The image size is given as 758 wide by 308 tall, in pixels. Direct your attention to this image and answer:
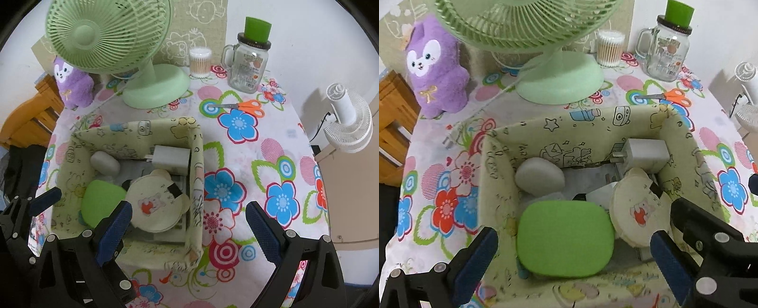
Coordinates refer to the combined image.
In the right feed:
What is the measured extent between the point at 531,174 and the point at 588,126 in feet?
0.245

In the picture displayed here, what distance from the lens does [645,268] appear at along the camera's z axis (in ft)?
0.426

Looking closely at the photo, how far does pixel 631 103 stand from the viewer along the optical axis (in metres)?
0.308

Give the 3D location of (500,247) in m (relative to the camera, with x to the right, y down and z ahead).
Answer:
(-0.055, 0.072, 0.125)

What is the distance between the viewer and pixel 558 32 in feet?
0.578

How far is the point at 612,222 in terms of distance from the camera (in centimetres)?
15.7

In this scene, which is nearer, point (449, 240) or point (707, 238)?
point (707, 238)

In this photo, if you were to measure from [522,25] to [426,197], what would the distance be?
28.8 cm

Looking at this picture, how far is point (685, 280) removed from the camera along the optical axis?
54mm

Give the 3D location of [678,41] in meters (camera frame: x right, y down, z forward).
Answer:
(0.205, -0.224, 0.257)

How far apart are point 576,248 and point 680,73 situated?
46.6 centimetres

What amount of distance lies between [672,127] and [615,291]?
0.535 feet

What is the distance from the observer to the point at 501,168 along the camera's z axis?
169 mm

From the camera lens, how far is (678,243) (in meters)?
0.158

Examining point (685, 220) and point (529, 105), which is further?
point (529, 105)

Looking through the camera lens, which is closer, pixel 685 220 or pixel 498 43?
pixel 685 220

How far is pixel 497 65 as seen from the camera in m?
0.381
